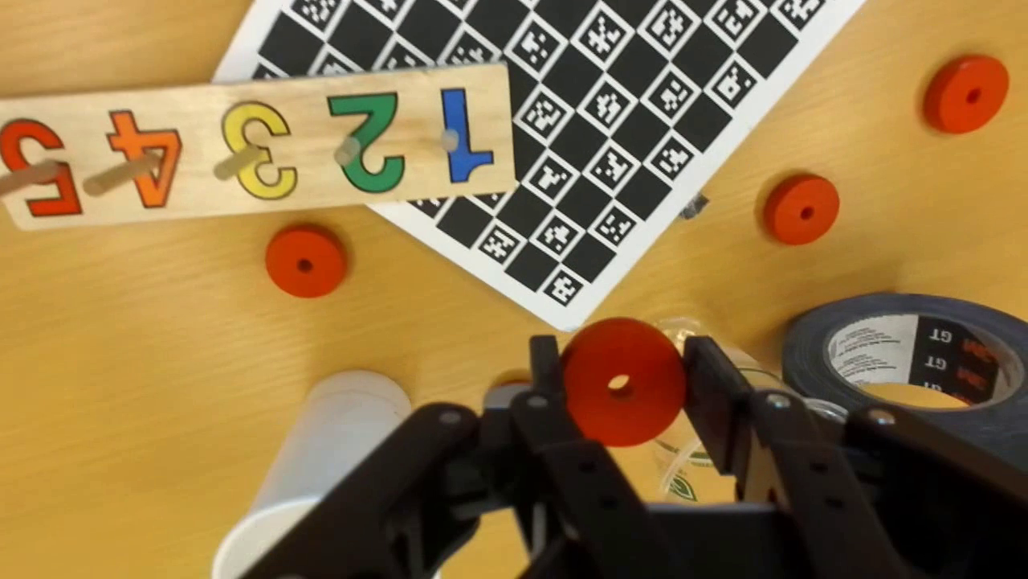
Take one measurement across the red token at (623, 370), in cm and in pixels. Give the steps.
Actual size ≈ 3.7 cm
Edge pixels: (618, 318), (632, 446)
Apparent size = √((632 - 618)² + (446 - 318)²) = 129 px
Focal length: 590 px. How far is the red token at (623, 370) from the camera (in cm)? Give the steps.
Depth = focal length × actual size / apparent size = 590 × 3.7 / 129 = 16.9 cm
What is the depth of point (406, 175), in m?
0.251
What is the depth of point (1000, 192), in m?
0.325
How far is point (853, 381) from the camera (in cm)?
34.5
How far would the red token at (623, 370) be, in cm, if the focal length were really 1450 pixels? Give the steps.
Depth = focal length × actual size / apparent size = 1450 × 3.7 / 129 = 41.6 cm
